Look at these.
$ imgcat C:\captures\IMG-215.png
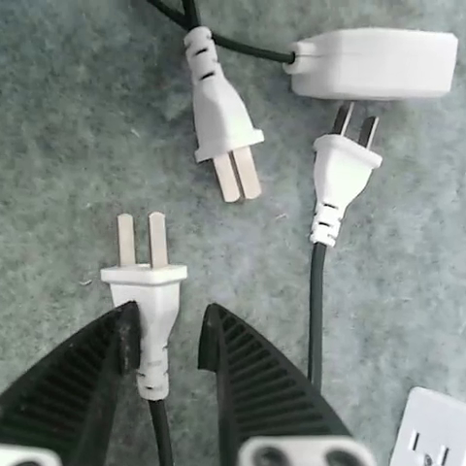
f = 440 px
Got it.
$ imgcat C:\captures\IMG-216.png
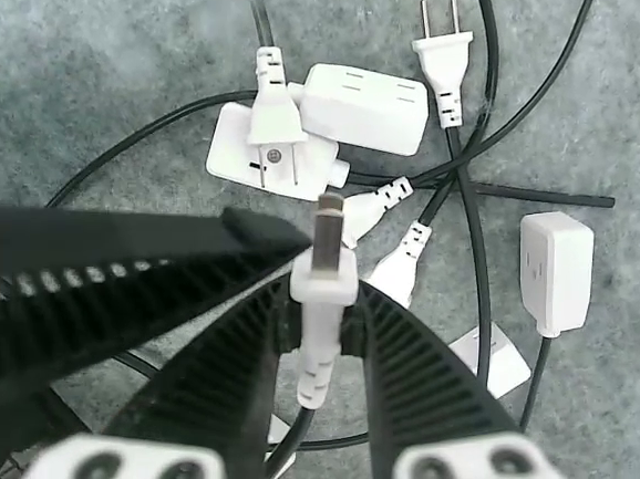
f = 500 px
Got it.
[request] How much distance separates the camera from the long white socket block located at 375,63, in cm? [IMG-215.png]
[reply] The depth is 13.8 centimeters.
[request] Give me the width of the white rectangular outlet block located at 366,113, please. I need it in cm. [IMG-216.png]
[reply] Maybe 3.2 centimeters.
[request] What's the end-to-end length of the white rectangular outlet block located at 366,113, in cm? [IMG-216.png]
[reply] Roughly 5.2 centimeters.
